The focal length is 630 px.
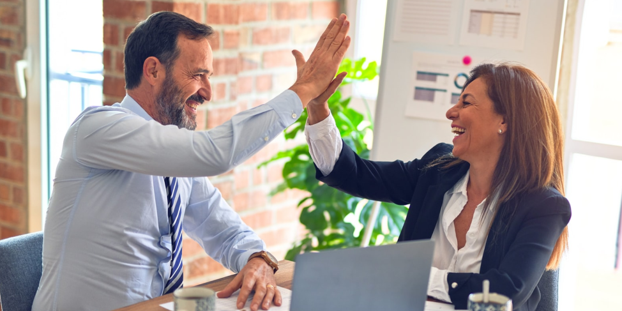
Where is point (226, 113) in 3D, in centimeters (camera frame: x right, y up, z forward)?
(-36, 18, 269)

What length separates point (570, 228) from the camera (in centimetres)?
256

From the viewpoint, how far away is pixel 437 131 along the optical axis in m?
2.50

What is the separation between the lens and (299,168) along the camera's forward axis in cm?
296

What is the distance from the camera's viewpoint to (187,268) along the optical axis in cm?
269

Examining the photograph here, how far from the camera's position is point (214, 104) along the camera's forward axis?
262 centimetres

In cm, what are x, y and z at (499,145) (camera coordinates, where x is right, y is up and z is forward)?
(52, 3, 176)

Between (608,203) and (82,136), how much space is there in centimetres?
229

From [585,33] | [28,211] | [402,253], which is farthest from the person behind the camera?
[28,211]

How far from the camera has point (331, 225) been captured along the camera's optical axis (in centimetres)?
298

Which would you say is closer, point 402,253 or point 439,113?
point 402,253

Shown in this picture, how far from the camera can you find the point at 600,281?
297 centimetres

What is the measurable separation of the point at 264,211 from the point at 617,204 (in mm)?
1651

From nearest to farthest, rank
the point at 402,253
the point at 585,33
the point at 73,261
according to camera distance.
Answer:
the point at 402,253
the point at 73,261
the point at 585,33

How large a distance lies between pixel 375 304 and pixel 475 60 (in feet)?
4.95

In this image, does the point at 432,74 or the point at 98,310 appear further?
the point at 432,74

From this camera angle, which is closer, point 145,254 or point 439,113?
point 145,254

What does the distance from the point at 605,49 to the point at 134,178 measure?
1.95 meters

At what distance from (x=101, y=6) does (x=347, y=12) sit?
1.31 m

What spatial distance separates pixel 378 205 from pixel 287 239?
3.01 feet

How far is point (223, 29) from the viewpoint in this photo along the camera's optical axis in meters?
2.62

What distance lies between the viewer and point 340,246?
2936 mm

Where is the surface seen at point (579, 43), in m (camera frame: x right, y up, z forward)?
(1.03, 0.43, 2.44)
